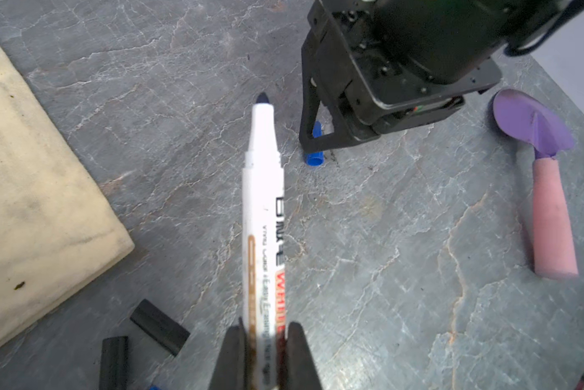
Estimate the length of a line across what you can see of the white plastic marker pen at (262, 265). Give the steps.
Real span ≈ 1.1 cm
Endpoints: (243, 265), (284, 265)
Span in the image = 284 - 243 = 41 px
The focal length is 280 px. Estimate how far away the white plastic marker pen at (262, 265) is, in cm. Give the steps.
Distance from the camera = focal length × real span / span in the image = 280 × 1.1 / 41 = 7.5 cm
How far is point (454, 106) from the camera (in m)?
0.158
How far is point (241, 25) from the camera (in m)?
0.273
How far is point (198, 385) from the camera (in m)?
0.166
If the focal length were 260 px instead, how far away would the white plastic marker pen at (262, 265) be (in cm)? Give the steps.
Distance from the camera = focal length × real span / span in the image = 260 × 1.1 / 41 = 7.0 cm
